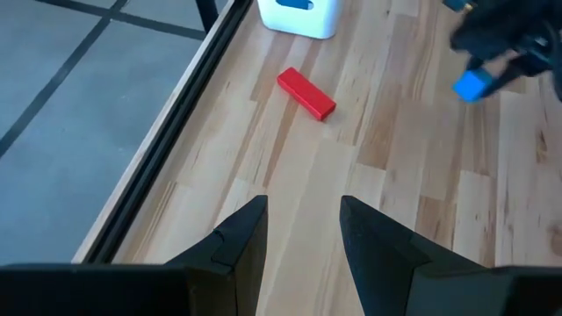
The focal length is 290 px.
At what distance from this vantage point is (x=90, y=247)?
316 millimetres

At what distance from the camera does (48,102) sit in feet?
4.99

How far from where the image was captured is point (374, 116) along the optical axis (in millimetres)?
390

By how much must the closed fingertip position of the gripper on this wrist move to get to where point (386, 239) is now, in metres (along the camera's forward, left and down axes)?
(-0.038, -0.016, 0.001)

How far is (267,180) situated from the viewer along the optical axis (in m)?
0.36

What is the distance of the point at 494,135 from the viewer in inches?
14.60

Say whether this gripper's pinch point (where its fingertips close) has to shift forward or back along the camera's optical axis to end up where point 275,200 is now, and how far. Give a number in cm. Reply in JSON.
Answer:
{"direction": "forward", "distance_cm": 23.8}

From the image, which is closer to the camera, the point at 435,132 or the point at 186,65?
the point at 435,132

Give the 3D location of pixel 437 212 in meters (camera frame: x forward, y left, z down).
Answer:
(0.334, -0.183, 0.062)

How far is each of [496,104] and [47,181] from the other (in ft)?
5.58

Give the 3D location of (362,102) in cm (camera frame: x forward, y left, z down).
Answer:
(40.0, -11.2, -8.2)

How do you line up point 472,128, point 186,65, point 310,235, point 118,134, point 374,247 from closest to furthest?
1. point 374,247
2. point 310,235
3. point 472,128
4. point 118,134
5. point 186,65

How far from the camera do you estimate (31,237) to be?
48.19 inches

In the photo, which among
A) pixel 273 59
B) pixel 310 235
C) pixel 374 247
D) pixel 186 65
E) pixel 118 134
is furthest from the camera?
pixel 186 65

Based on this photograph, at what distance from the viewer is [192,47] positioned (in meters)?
1.63

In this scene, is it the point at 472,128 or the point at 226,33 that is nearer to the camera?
the point at 472,128

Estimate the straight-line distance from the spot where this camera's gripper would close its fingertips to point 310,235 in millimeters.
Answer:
231

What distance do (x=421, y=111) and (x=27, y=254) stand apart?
1.58 meters

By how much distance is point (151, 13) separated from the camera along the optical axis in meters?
1.77

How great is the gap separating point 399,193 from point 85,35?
208.6 centimetres

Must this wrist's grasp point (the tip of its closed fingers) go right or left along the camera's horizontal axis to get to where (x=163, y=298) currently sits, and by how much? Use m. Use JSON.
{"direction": "left", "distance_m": 0.025}

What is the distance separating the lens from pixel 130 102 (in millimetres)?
1490

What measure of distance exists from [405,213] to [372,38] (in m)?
0.28

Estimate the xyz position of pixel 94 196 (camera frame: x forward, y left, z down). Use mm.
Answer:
(1283, 858, 161)

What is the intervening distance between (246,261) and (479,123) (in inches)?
16.68

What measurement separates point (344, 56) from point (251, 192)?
25.4 centimetres

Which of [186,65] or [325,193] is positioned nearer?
[325,193]
